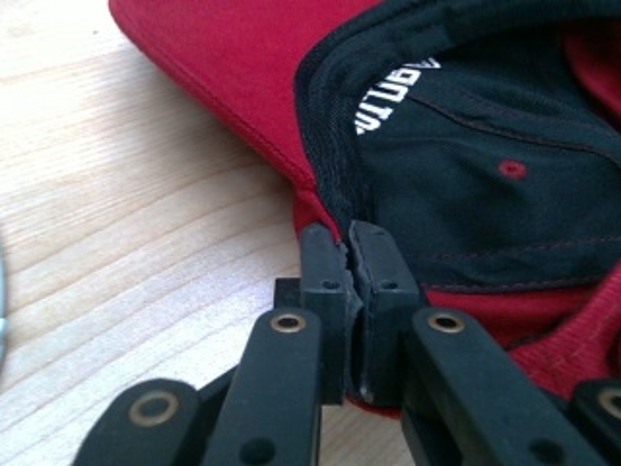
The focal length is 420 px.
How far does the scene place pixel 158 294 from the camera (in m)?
0.121

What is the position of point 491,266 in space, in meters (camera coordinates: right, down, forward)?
(0.051, 0.010, 0.119)

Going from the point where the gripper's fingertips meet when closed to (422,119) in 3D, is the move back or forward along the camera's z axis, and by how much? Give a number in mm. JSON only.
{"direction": "forward", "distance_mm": 50}

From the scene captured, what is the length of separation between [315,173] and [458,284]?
1.91 inches

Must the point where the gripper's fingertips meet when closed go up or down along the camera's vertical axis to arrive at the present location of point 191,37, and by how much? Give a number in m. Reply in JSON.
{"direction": "up", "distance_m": 0.066}

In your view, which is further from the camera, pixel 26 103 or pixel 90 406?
pixel 26 103

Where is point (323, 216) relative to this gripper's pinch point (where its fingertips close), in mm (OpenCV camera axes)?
(-3, -12, -12)

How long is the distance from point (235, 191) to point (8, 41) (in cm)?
11.3

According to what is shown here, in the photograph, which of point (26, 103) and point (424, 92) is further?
point (424, 92)

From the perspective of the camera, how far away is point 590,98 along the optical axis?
0.637 feet

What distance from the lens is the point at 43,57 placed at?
161mm

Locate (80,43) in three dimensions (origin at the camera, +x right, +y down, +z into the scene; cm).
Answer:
(-9.4, -7.7, 16.8)

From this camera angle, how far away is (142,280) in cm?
12.3

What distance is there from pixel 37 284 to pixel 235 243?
5.8cm

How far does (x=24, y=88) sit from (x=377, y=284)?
0.501ft

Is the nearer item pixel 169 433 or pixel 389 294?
pixel 169 433

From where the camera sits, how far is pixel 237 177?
5.81 inches

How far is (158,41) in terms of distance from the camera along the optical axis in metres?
0.113

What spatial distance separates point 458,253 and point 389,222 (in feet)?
0.072

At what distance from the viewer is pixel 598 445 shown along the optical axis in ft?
0.174

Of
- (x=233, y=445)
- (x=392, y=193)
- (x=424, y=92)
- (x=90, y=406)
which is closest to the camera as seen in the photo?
(x=233, y=445)

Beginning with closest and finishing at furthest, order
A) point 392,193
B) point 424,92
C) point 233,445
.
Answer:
point 233,445
point 392,193
point 424,92

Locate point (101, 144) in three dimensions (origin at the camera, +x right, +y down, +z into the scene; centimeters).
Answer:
(-7.3, -3.1, 14.5)

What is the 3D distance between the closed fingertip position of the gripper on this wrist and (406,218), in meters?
0.031

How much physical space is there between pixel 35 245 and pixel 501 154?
0.157 m

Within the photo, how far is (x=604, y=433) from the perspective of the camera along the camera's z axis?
0.171 feet

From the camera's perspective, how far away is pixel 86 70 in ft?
0.528
